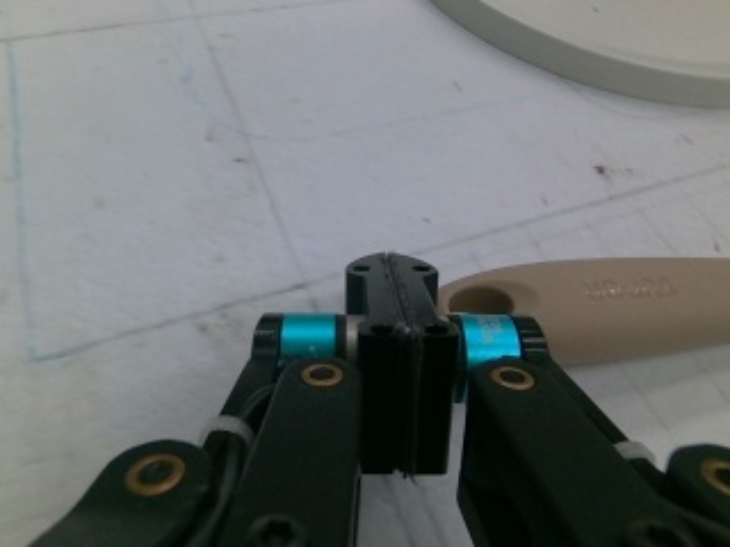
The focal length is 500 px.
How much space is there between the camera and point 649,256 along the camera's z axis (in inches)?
5.28

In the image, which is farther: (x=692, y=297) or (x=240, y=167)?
(x=240, y=167)

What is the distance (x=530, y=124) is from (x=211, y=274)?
12.0 cm

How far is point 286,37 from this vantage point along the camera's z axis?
0.610ft

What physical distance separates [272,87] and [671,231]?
0.135 m

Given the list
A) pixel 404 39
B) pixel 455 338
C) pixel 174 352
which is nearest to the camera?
pixel 455 338

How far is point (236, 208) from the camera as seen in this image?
138 millimetres

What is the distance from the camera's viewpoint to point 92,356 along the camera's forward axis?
0.109 m

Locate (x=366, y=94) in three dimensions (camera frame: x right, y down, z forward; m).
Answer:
(0.000, -0.062, 0.173)

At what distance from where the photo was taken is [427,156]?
159 millimetres

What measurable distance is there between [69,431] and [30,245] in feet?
0.173

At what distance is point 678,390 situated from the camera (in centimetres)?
12.4

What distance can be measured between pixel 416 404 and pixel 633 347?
7.1cm

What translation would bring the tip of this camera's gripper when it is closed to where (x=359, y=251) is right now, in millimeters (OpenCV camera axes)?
(-5, -13, 21)

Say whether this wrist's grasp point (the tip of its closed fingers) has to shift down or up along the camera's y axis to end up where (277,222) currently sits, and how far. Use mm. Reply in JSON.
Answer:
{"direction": "up", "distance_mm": 22}

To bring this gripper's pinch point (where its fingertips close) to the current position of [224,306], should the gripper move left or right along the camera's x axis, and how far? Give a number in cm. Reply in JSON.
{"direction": "left", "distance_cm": 3.8}

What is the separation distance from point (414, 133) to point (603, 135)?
0.068 m

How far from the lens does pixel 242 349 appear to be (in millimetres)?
115

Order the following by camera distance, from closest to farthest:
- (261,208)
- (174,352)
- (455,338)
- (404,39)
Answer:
(455,338), (174,352), (261,208), (404,39)

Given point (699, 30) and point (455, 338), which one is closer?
point (455, 338)

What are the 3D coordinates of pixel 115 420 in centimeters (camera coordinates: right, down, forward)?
(-5.3, 3.1, 10.2)

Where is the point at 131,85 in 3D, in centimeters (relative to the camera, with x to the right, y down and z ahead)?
(-7.8, -6.3, 16.1)

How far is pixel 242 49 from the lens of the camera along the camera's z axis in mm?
179

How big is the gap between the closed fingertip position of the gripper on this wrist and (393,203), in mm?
43

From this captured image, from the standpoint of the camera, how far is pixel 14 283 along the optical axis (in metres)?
0.116

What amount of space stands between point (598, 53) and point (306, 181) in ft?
0.397
